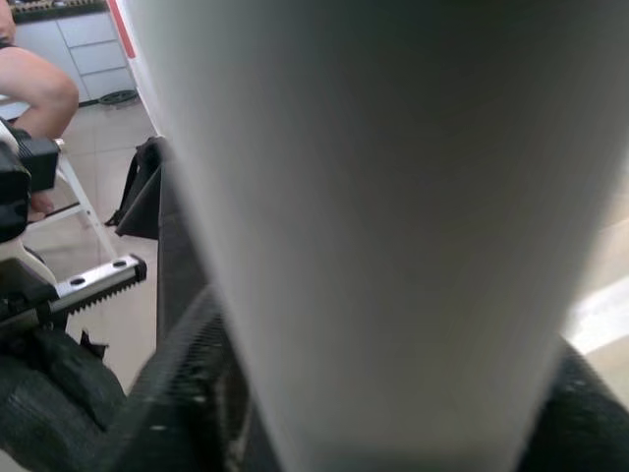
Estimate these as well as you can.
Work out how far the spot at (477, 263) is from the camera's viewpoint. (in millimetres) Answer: 45 millimetres
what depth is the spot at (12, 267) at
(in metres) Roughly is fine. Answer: 0.16 metres
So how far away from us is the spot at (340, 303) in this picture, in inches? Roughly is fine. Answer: 2 inches
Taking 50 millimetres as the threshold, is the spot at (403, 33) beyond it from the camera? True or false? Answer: false
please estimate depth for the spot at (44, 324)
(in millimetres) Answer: 161 millimetres
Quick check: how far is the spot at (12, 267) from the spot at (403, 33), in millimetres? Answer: 183 millimetres
